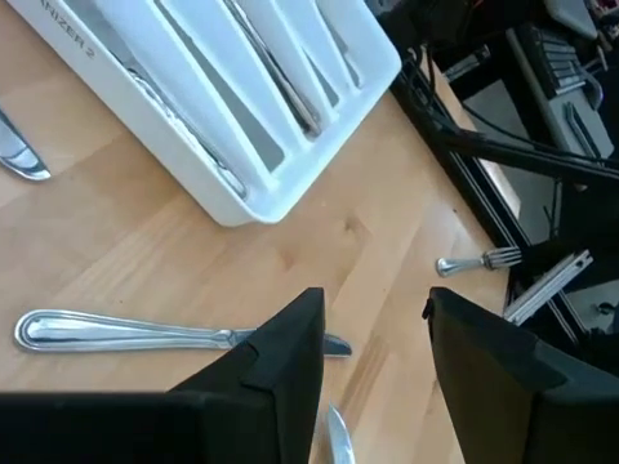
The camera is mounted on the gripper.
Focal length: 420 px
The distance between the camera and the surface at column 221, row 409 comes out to 4.2 centimetres.
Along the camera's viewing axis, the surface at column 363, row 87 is 42.7 centimetres out.
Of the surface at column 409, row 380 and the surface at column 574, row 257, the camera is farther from the surface at column 574, row 257.
